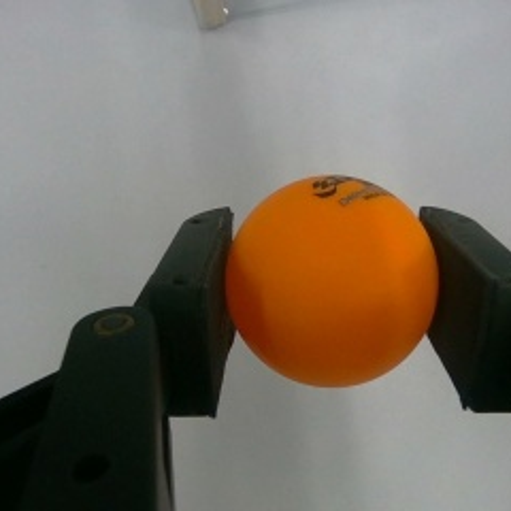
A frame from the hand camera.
As far as I can tell, the orange ball is 3 inches from the camera.
